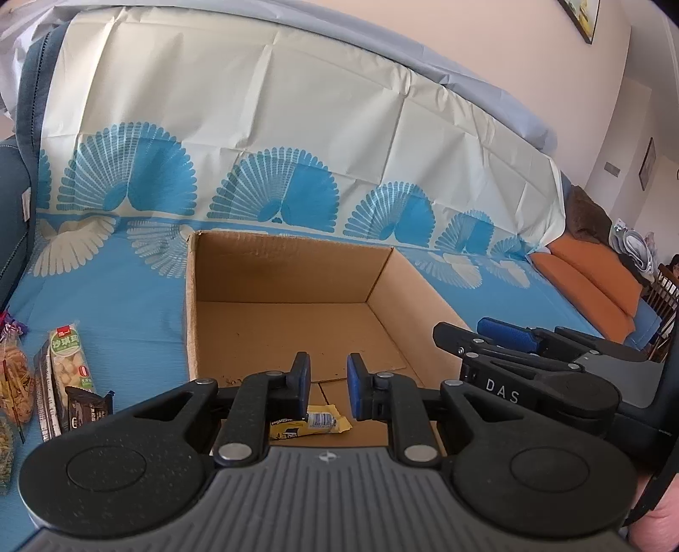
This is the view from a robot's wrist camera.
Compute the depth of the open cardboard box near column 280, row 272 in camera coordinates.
Depth: 39.9 cm.
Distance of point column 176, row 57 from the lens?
It's about 39.0 cm away.
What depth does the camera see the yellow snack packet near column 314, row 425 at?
28.4 cm from the camera.
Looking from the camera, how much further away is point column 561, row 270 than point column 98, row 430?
by 94.9 cm
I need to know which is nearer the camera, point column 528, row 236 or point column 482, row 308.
Closer: point column 482, row 308
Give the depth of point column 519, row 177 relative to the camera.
Roughly 90.7 cm from the viewpoint.
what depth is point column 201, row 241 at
Roughly 33.1 cm from the viewpoint.
